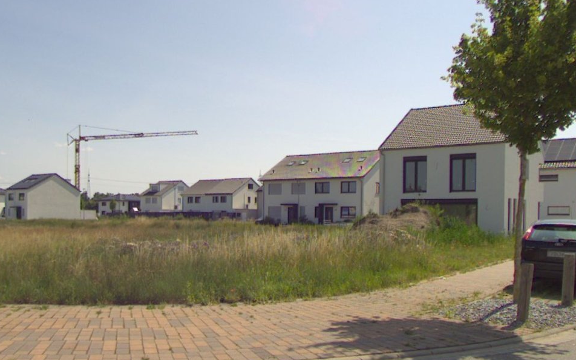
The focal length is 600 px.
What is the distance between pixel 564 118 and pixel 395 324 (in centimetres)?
439

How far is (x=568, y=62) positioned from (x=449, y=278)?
606 cm

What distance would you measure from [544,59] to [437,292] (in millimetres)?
4533

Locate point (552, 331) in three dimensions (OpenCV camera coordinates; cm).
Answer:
(359, 204, 898)

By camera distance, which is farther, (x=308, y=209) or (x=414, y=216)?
(x=308, y=209)

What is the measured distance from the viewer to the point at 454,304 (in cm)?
1069

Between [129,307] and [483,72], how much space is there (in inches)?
275

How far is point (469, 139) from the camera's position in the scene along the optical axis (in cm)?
4121

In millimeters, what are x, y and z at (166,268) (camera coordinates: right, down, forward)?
(-2278, 1589, 10965)

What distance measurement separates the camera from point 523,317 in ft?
31.5

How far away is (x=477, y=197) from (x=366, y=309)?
3280 centimetres

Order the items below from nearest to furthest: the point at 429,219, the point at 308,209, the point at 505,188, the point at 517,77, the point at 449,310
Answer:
the point at 449,310 < the point at 517,77 < the point at 429,219 < the point at 505,188 < the point at 308,209

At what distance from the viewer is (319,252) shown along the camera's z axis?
47.9ft

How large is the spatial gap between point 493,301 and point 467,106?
3396 mm

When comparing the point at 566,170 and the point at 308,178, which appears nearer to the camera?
the point at 566,170

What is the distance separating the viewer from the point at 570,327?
9369 mm

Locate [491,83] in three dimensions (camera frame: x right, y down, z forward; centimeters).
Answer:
(328, -150, 1085)

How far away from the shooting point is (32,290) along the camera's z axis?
9408mm

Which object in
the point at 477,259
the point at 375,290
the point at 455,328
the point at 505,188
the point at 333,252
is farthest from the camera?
the point at 505,188

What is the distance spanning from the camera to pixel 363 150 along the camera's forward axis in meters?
78.6

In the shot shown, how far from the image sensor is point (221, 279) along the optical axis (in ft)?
34.9

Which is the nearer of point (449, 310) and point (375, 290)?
point (449, 310)

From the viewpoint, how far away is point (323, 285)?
1144cm
